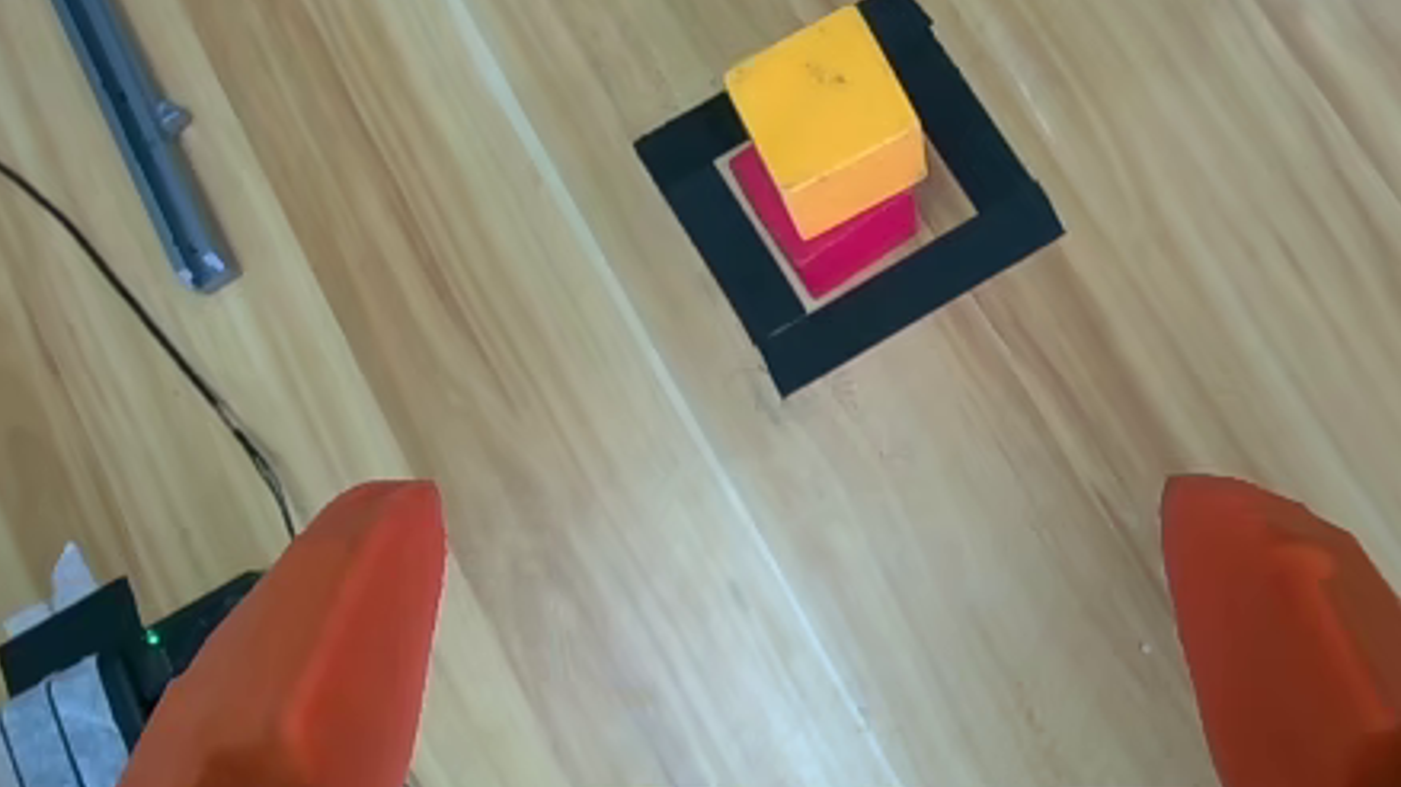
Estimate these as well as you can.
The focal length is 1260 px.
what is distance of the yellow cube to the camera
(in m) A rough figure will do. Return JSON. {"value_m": 0.33}
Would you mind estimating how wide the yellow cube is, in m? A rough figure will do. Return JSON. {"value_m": 0.04}
